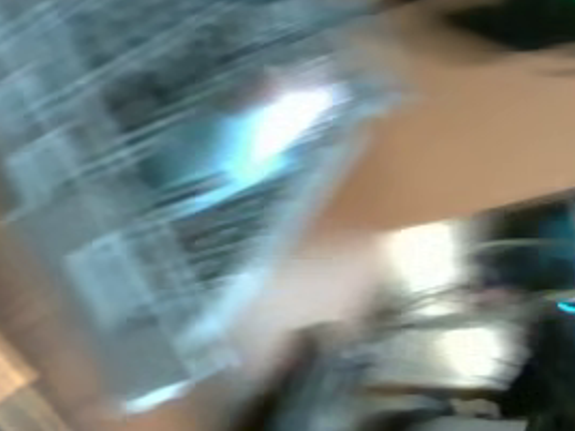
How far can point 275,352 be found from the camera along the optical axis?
679 mm

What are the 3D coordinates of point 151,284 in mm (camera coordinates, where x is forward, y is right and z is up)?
(429, -86, -43)

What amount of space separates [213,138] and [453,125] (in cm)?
47.0

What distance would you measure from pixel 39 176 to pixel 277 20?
401 millimetres

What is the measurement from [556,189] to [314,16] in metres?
0.424

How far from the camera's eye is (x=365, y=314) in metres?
0.868

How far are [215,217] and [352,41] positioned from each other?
0.344 meters

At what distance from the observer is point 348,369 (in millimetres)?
767

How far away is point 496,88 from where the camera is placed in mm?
937

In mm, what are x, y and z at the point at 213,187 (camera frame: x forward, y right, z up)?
(598, -65, 24)

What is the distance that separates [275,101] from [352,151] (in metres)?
0.275

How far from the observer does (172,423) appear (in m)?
0.534

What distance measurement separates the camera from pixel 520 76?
3.018ft

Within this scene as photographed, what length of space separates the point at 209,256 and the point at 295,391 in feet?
0.584

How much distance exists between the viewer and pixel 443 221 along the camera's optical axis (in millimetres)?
1067

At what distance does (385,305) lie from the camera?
0.924 metres

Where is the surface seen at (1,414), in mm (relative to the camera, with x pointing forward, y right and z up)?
(404, -173, -120)

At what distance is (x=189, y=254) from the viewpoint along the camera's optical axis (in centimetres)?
55.4
